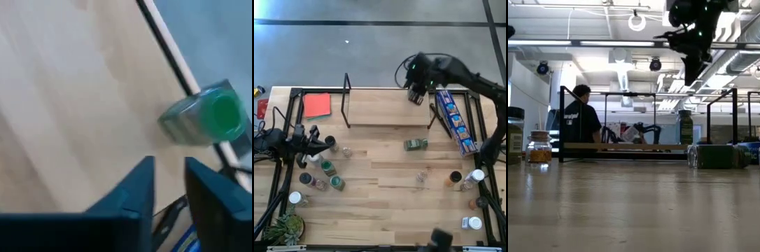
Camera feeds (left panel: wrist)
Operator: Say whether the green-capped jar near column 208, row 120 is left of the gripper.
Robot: no
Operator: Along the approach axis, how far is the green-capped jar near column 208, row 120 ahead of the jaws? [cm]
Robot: 7.1
